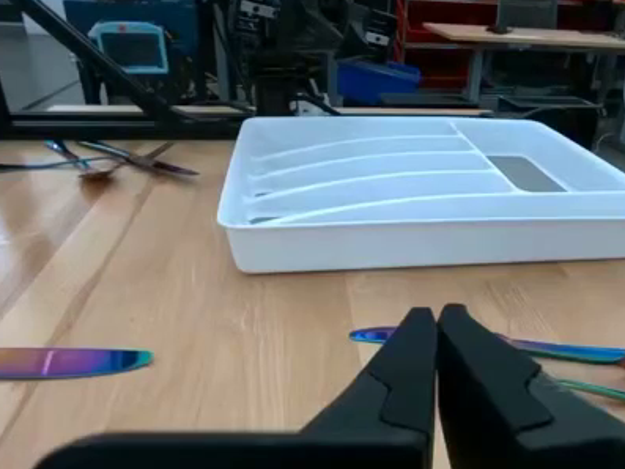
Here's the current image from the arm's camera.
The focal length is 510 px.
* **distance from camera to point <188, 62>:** 279.1 centimetres.
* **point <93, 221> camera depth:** 50.6 centimetres.
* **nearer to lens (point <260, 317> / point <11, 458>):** Point <11, 458>.
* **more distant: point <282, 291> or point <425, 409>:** Point <282, 291>.
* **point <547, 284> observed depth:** 39.6 centimetres.
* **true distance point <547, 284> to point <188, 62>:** 270.6 centimetres.
